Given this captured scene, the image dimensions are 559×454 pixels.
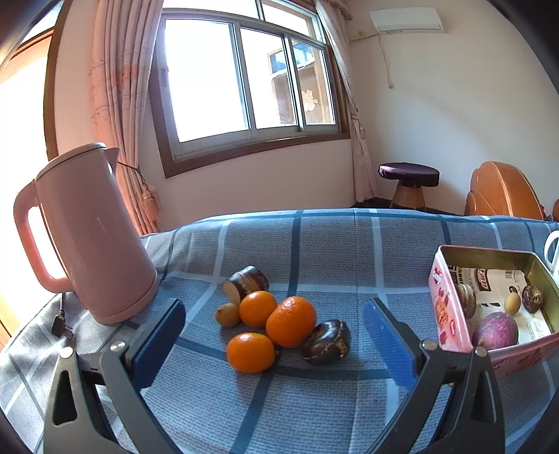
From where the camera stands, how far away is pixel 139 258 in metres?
0.258

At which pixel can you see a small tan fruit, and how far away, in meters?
(227, 314), 0.202 meters

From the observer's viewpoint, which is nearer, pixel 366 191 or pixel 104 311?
pixel 104 311

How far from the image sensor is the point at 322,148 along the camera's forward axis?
66.81 inches

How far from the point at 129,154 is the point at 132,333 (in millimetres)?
767

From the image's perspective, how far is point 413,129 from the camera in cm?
168.6

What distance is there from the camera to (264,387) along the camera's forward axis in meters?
0.143

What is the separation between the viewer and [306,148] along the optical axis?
5.093 ft

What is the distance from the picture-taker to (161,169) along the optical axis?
0.870 meters

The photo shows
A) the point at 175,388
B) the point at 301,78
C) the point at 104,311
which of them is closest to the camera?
the point at 175,388

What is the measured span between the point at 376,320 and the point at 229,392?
0.432 ft

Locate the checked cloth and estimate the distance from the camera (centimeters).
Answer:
(349, 251), 24.9 centimeters

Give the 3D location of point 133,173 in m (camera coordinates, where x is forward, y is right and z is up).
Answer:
(0.708, -0.567, 0.269)

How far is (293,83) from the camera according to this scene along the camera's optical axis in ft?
4.537

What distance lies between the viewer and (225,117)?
3.712ft

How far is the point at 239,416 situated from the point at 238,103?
4.776 feet

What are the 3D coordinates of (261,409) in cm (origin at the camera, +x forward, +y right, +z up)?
(12.5, -0.9, -13.0)

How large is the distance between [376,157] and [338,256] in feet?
7.771

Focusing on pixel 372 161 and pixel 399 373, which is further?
pixel 372 161
